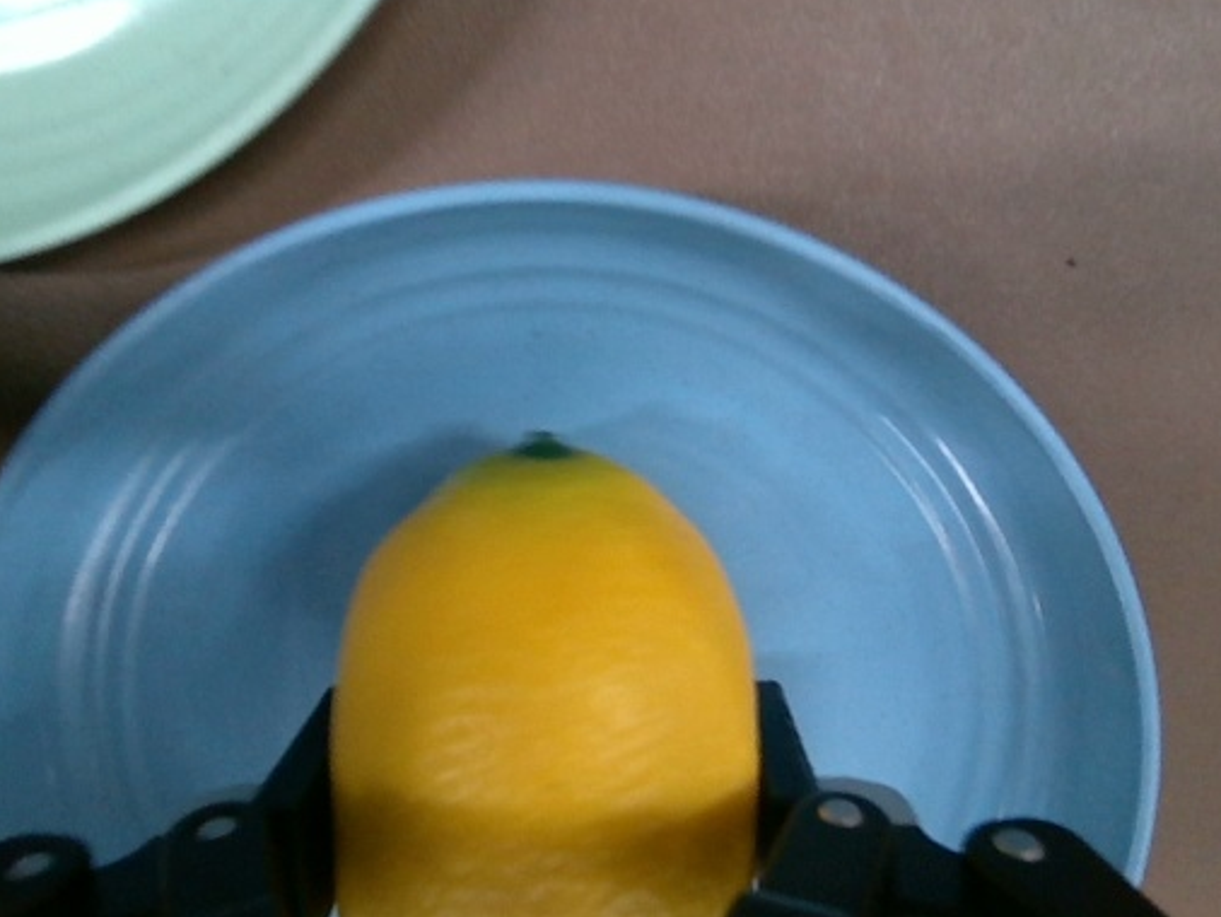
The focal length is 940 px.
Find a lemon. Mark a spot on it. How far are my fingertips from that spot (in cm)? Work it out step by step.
Where the fingertips would meet: pixel (555, 722), depth ≈ 16.4 cm
Lemon: pixel (548, 754), depth ≈ 10.9 cm
Ahead = object depth - fingertip depth = 10.9 - 16.4 = -5.5 cm
Right of the fingertips ≈ 0.3 cm
Down from the fingertips ≈ -1.6 cm
Straight-line distance = √(ahead² + right² + down²) = √((-5.5)² + 0.3² + (-1.6)²) = 5.7 cm
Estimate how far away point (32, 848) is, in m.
0.105
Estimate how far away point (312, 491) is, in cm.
15.8
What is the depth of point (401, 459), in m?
0.158
